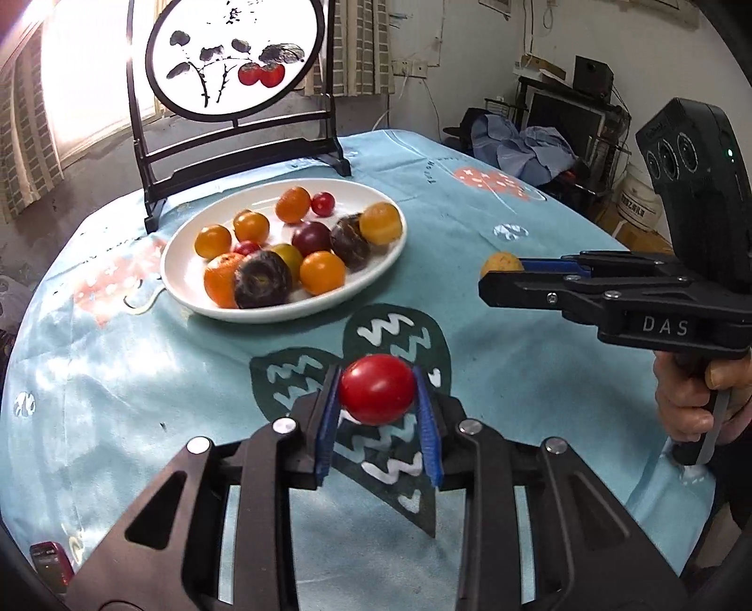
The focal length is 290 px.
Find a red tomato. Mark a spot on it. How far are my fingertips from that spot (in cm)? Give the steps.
Where the fingertips would meet: pixel (375, 373), depth ~ 13.1 cm
Red tomato: pixel (377, 389), depth ~ 10.2 cm
Ahead = object depth - fingertip depth = 10.2 - 13.1 = -2.9 cm
Right of the fingertips ~ 0.1 cm
Down from the fingertips ~ -0.2 cm
Total distance = sqrt(ahead**2 + right**2 + down**2) = sqrt((-2.9)**2 + 0.1**2 + (-0.2)**2) = 2.9 cm
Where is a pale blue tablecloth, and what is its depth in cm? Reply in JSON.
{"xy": [541, 357], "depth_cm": 20.2}
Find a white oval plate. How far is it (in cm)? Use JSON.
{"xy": [188, 263], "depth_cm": 25.7}
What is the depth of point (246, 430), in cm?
15.7
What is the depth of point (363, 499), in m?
0.132
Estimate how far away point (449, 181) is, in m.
0.432
